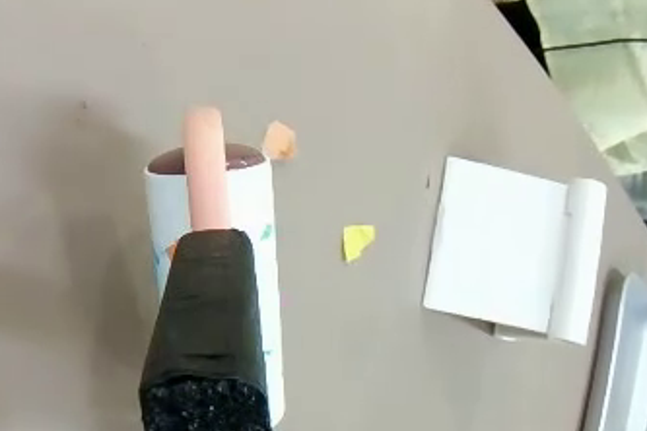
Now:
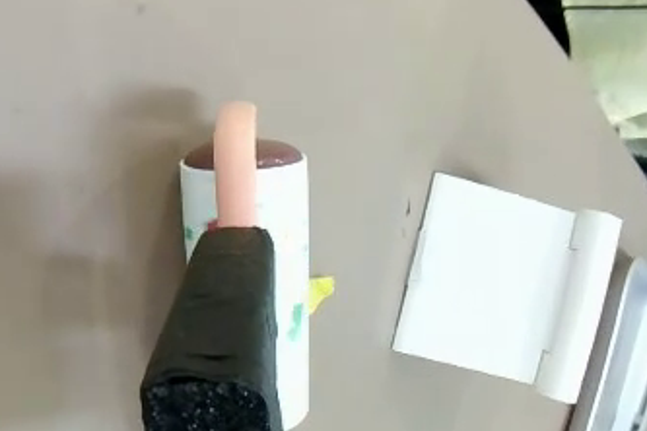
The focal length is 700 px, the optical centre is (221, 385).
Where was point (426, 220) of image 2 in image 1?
[443, 195]
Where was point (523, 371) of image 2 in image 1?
[537, 322]
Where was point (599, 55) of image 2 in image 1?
[577, 89]
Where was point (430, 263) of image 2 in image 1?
[449, 233]
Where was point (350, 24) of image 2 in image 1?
[375, 29]
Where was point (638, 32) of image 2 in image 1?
[609, 65]
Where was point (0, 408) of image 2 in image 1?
[127, 280]
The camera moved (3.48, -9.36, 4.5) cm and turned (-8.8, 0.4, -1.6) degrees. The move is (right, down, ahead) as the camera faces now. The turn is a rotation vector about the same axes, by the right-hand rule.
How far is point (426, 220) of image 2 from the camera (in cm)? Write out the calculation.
Same point in image 1: (443, 195)
Lens distortion: too large to triangulate
Depth by eye: about 36.7 cm
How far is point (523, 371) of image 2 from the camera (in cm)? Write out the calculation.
Same point in image 1: (537, 322)
Lens distortion: too large to triangulate
Depth by eye: about 37.3 cm
